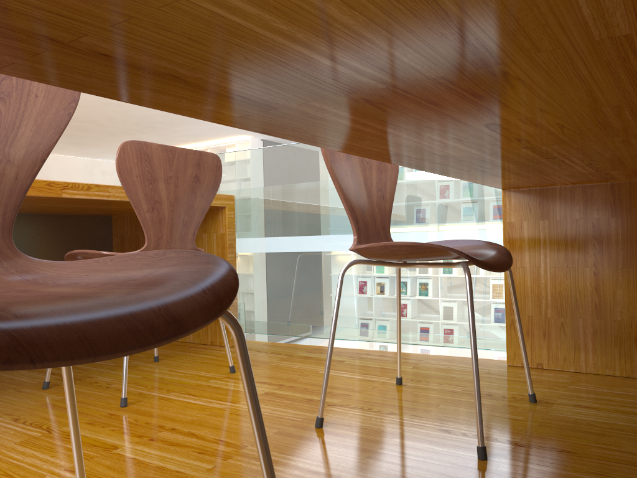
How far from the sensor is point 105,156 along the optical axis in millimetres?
11657

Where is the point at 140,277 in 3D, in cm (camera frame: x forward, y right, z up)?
(58, -19, -4)

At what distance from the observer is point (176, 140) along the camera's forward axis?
10086 mm

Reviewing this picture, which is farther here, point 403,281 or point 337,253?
point 337,253

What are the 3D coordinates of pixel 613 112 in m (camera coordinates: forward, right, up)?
(0.68, 0.36, 0.16)

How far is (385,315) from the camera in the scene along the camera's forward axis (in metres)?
2.00

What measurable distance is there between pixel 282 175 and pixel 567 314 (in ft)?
3.79

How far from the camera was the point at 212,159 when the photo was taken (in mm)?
1706

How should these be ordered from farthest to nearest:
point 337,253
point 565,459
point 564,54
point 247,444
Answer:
point 337,253, point 247,444, point 565,459, point 564,54

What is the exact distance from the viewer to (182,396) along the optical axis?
1.49m

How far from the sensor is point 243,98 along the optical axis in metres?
0.56

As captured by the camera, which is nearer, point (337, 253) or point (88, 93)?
point (88, 93)

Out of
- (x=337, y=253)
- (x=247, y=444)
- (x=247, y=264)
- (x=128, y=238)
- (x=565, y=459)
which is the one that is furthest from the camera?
(x=128, y=238)

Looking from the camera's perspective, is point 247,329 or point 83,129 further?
point 83,129

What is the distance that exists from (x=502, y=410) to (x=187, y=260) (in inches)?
38.9

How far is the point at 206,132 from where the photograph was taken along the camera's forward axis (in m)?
9.49

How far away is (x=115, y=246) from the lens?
2.57m

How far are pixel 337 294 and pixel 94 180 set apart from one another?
11.9 meters

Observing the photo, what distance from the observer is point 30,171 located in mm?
658

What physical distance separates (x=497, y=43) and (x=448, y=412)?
1.04 metres

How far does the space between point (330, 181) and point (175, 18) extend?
5.75 feet

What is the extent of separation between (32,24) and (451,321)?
1704 millimetres

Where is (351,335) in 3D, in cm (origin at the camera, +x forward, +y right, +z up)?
(207, 12, -36)
